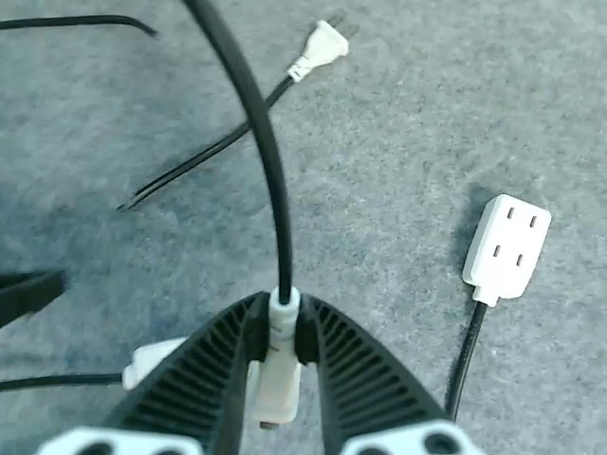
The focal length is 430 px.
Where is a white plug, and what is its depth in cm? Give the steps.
Pixel: (510, 232)
Edges: (485, 303), (523, 201)
Size in pixels = sqrt((523 - 485)^2 + (303 - 201)^2) = 109 px
True size ≈ 5.6 cm
Distance = focal length * true size / size in pixels = 430 * 5.6 / 109 = 22.1 cm
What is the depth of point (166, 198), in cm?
25.1
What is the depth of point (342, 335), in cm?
10.9
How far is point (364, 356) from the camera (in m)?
0.10
